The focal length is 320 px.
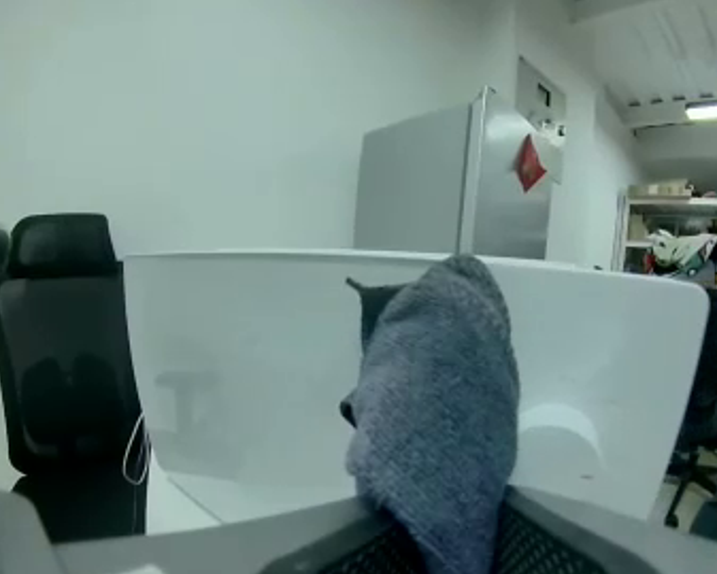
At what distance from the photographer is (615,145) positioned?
2313mm

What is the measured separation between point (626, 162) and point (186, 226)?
366.6 cm

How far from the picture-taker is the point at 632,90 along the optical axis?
2.100 metres

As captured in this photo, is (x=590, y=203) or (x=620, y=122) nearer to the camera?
(x=590, y=203)

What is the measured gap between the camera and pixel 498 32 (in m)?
1.404

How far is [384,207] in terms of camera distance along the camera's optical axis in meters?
1.113

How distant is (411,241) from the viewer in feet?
3.269

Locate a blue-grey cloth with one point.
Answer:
[432, 407]

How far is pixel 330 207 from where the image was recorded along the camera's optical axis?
131.7 cm

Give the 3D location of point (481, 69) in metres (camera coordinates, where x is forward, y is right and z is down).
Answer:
(1.504, 0.572, -1.203)

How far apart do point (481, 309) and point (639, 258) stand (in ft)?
11.683

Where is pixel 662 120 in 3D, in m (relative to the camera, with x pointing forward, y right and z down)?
(2.059, 2.762, -1.811)

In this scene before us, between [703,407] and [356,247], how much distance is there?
1.562 m

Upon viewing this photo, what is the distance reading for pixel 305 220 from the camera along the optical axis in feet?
4.203

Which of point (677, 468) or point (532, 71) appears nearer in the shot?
point (677, 468)

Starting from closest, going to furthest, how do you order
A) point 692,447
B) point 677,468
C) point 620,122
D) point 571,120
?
point 692,447, point 677,468, point 571,120, point 620,122

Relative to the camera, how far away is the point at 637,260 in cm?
239.8

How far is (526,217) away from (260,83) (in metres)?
1.066
